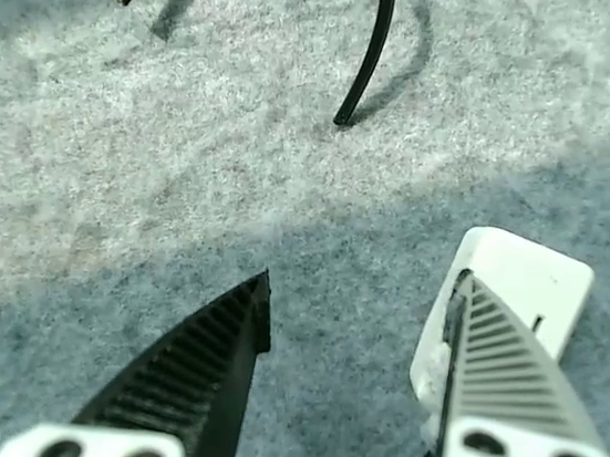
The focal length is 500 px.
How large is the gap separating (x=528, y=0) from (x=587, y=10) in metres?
0.017

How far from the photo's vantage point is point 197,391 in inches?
3.43

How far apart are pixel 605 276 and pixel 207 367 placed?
0.375 feet

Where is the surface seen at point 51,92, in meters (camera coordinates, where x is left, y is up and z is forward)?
(0.075, 0.040, 0.146)

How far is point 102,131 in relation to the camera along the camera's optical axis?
0.473 feet

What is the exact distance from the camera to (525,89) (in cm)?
14.4

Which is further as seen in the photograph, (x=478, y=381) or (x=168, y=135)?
(x=168, y=135)

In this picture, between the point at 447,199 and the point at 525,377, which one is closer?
the point at 525,377

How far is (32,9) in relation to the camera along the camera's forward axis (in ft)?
0.487

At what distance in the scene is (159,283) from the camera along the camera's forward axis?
0.141m

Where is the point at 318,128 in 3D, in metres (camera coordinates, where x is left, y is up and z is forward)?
(-0.004, 0.028, 0.142)

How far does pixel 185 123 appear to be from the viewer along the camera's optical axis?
5.63 inches

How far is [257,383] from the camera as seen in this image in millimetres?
140

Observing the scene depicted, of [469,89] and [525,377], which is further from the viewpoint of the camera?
[469,89]

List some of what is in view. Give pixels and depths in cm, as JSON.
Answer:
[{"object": "white socket block", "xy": [536, 284], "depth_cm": 12.3}, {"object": "grey carpet", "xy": [164, 172], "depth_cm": 14.2}]

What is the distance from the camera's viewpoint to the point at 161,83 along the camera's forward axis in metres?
0.144

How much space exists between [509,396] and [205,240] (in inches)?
3.44

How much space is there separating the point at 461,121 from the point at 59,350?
132mm
